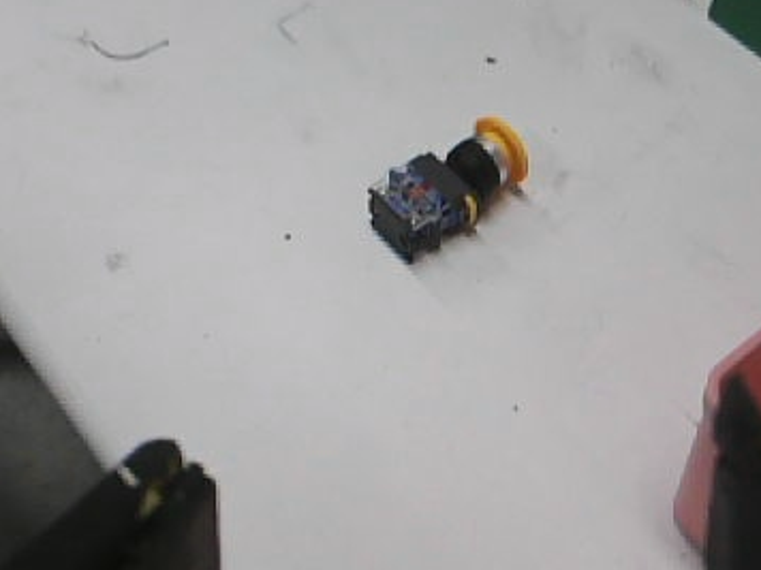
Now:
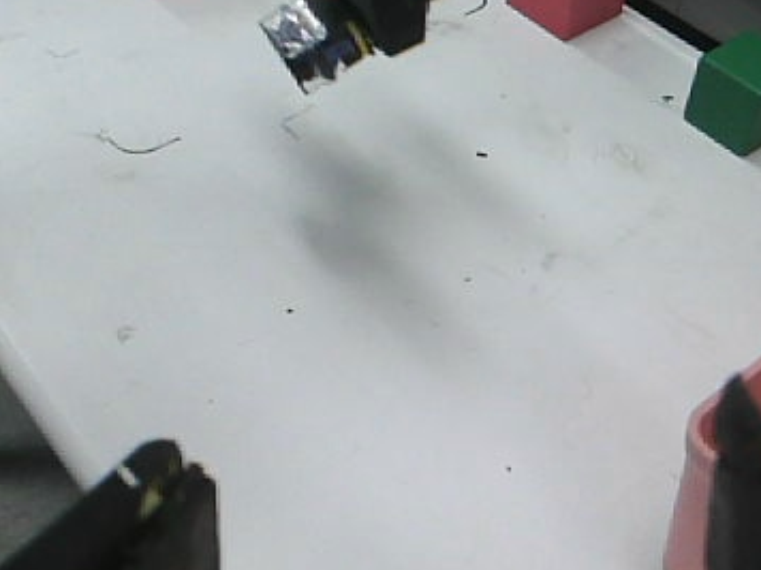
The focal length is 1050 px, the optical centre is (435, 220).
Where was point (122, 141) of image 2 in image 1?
[107, 45]
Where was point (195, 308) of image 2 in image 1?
[188, 233]
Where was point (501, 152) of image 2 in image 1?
[511, 58]
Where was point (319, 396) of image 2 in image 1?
[319, 329]
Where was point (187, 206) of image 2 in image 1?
[176, 119]
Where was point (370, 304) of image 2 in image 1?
[372, 228]
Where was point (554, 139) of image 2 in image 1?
[568, 41]
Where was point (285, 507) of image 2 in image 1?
[285, 449]
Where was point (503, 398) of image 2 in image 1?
[511, 330]
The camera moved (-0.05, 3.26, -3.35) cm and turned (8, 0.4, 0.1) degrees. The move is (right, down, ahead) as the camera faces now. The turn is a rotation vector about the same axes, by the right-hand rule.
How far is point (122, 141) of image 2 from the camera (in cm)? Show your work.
Same point in image 1: (107, 45)
Lens distortion: small
Corrected for the turn = (107, 45) rotated by (-8, -0.4, -0.1) degrees = (103, 194)
Disparity in y = 194 - 141 = 53 px
Pixels from centre = 194 - 220 = -26 px
Depth = (focal length × move down - pixels from centre × move ahead) / disparity = (1050 × 3.26 - (-26) × (-3.35)) / 53 = (3423 - 87.1) / 53 = 3335.9 / 53 = 62.9 cm
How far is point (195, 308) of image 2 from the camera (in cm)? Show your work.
Same point in image 1: (188, 233)
Lens distortion: small
Corrected for the turn = (188, 233) rotated by (-8, -0.4, -0.1) degrees = (177, 381)
Disparity in y = 381 - 308 = 73 px
Pixels from centre = 381 - 220 = 161 px
Depth = (focal length × move down - pixels from centre × move ahead) / disparity = (1050 × 3.26 - 161 × (-3.35)) / 73 = (3423 - (-539.35)) / 73 = 3962.35 / 73 = 54.3 cm
